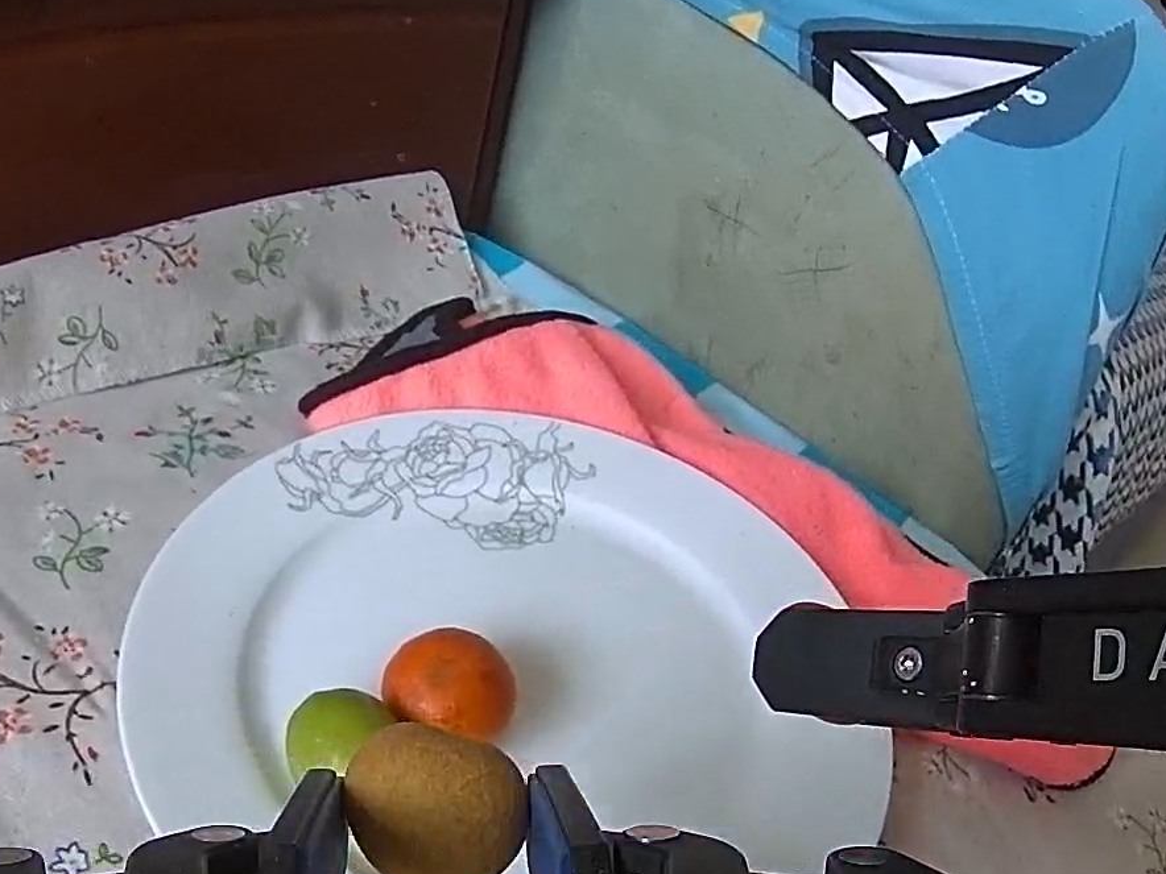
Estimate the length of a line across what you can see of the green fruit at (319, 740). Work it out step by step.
True span ≈ 2.5 cm
Opposite edges: (290, 771), (367, 692)
Apparent span = sqrt((367 - 290)^2 + (771 - 692)^2) = 110 px
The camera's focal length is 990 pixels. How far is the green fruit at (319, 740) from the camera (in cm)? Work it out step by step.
Depth = focal length * true span / apparent span = 990 * 2.5 / 110 = 22.5 cm
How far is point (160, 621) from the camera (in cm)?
24.7
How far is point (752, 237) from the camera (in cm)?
39.8
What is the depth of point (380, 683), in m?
0.235
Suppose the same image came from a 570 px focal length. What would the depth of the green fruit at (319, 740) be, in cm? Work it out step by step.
Depth = focal length * true span / apparent span = 570 * 2.5 / 110 = 13.0 cm
